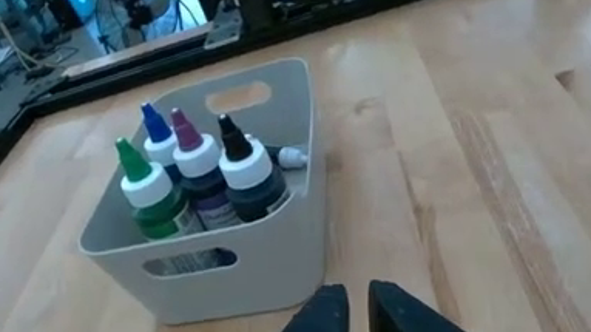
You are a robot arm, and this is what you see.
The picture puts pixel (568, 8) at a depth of 20.1 in.
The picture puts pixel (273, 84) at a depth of 16.6 in.
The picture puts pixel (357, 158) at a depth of 16.5 in.
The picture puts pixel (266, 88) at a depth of 16.7 in.
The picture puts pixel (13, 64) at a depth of 157.0 in.
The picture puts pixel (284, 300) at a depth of 12.0 in.
